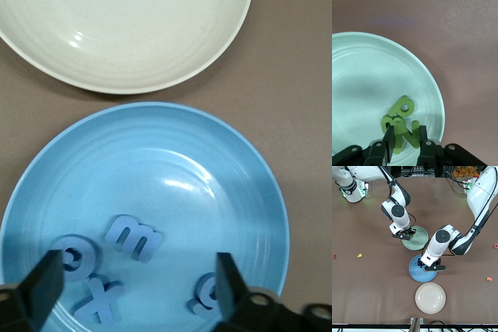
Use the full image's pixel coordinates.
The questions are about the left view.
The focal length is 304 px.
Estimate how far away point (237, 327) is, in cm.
8.7
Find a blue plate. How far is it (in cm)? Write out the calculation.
Location: (141, 133)
Edge pixels: (2, 221), (287, 221)
Size in pixels = 287 − 2 = 285 px
Physical size ≈ 19.2 cm
Distance from the camera = focal length × physical size ÷ size in pixels = 304 × 19.2 ÷ 285 = 20.5 cm
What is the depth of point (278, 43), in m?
0.252
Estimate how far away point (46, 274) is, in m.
0.130
